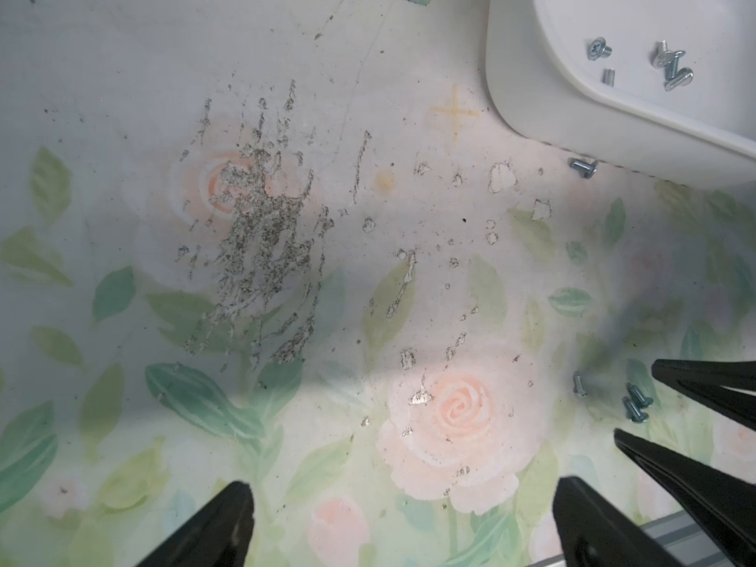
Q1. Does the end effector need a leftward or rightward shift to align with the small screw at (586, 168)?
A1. right

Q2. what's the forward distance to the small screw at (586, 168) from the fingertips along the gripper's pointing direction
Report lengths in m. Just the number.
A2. 0.175

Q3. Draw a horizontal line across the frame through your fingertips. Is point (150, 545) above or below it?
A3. below

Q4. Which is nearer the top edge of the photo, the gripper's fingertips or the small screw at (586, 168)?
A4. the small screw at (586, 168)

